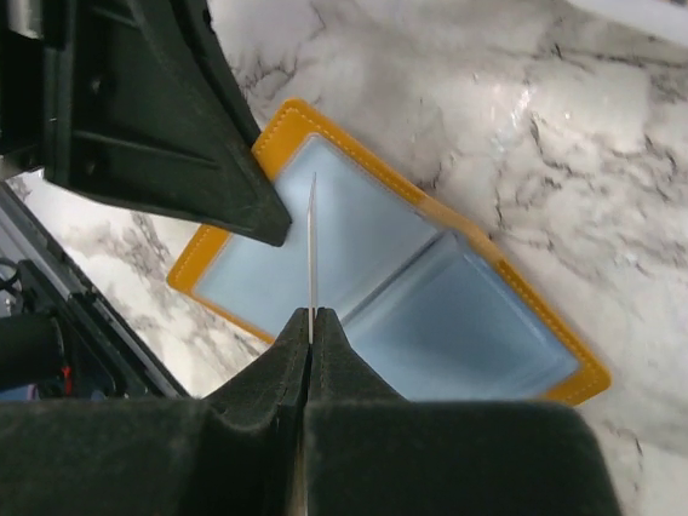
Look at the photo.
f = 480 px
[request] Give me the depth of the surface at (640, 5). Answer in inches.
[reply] 5.0 in.
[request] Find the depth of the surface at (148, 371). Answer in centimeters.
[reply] 36.8 cm.
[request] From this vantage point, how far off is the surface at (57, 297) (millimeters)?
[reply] 433 mm.
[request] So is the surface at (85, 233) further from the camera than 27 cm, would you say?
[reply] Yes.
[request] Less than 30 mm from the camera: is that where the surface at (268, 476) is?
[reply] No.
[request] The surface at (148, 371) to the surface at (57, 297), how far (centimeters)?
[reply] 14.0 cm.
